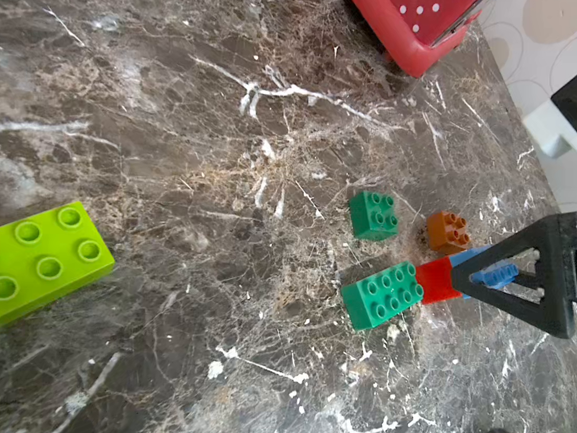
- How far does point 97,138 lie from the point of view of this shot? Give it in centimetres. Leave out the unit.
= 20.4
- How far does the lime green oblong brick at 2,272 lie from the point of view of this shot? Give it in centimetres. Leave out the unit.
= 14.3
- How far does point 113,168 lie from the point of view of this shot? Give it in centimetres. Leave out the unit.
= 20.2
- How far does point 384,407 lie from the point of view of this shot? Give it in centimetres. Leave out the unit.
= 23.9
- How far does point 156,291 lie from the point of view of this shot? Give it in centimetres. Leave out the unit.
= 18.9
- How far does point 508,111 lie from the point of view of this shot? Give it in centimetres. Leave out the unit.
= 56.5
